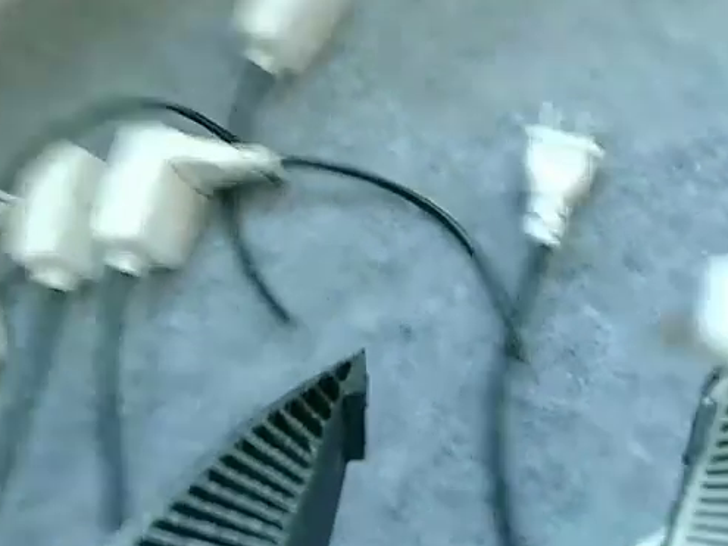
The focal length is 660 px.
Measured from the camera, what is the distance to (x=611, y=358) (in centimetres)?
18.5

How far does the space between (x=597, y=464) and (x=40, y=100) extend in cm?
27.1

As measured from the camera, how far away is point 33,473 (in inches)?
8.98

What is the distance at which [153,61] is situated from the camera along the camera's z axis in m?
0.29

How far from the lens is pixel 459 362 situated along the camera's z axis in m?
0.20

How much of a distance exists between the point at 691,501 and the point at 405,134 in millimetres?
173

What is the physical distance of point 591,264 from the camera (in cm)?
19.7

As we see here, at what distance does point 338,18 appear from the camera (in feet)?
0.88

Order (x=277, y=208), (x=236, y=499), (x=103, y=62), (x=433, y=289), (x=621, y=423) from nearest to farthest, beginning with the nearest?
(x=236, y=499)
(x=621, y=423)
(x=433, y=289)
(x=277, y=208)
(x=103, y=62)

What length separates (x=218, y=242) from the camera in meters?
0.24

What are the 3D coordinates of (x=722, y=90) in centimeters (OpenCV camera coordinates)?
(11.3, -5.8, 20.5)

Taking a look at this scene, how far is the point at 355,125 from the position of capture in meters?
0.24

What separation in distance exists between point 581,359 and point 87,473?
0.16 meters

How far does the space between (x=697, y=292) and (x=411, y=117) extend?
11.2 cm

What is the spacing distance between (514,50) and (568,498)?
0.15 meters

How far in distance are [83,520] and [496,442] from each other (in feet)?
0.44

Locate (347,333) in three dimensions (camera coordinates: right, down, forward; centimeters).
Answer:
(-0.5, 1.9, 21.2)

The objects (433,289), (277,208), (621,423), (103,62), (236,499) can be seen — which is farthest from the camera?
(103,62)

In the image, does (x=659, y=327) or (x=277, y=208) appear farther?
(x=277, y=208)

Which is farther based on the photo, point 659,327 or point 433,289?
point 433,289

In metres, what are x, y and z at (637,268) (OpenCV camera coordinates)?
(0.080, -0.001, 0.192)

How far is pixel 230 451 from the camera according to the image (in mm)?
100

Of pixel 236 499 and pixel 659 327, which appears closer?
pixel 236 499
